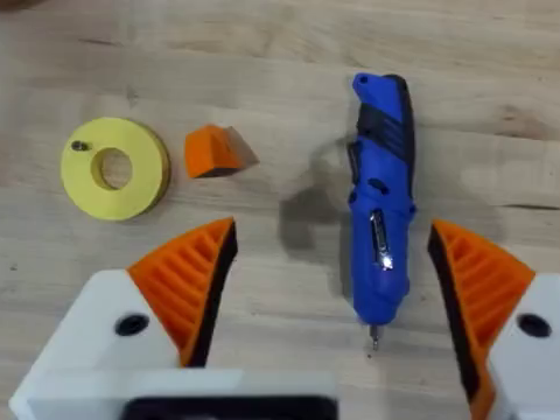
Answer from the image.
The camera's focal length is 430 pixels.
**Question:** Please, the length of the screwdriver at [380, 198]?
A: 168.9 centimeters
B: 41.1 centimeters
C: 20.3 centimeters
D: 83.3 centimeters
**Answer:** C: 20.3 centimeters

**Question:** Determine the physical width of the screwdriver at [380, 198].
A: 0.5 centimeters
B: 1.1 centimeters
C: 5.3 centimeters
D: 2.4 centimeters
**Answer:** C: 5.3 centimeters

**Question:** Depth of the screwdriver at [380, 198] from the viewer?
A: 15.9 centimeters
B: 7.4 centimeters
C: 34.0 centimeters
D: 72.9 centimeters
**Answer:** C: 34.0 centimeters

